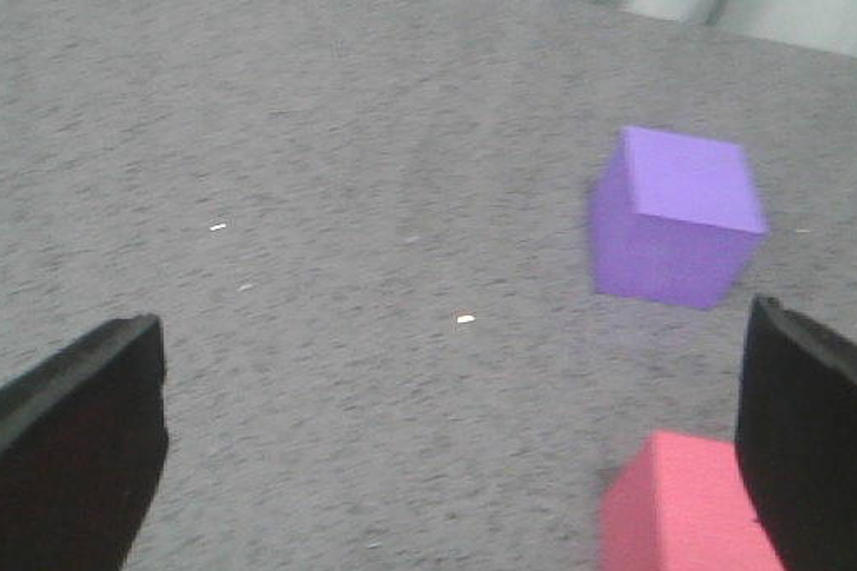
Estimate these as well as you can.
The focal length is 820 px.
> How wide is the purple cube at (677, 217), for grasping purposes (centimetres)?
approx. 8.9 cm
> Let me know the depth of the pinkish-red cube at (684, 531). Answer in centimetres.
approx. 26.8 cm
> How distant is the purple cube at (677, 217) from the pinkish-red cube at (684, 531) (centimetres)?
approx. 14.2 cm
